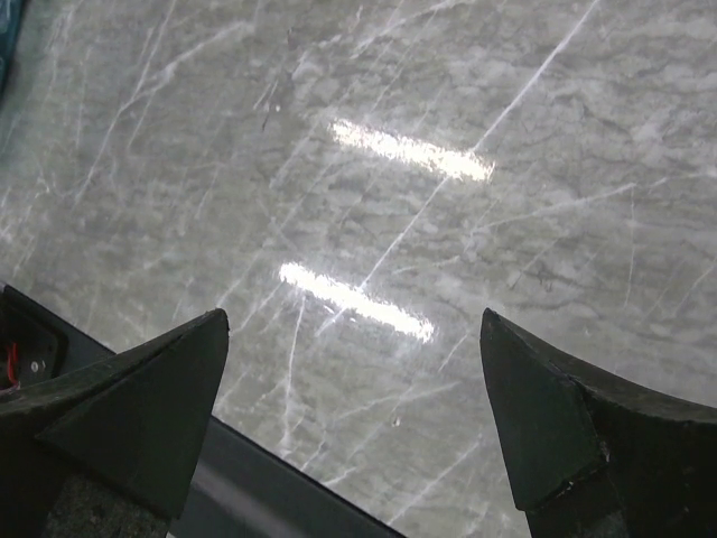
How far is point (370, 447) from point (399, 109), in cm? 23.5
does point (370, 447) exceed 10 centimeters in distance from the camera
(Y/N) Y.
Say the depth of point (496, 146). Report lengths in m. 0.272
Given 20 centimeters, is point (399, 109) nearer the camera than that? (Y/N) N.
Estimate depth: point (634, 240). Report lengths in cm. 24.4
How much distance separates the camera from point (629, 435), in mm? 63
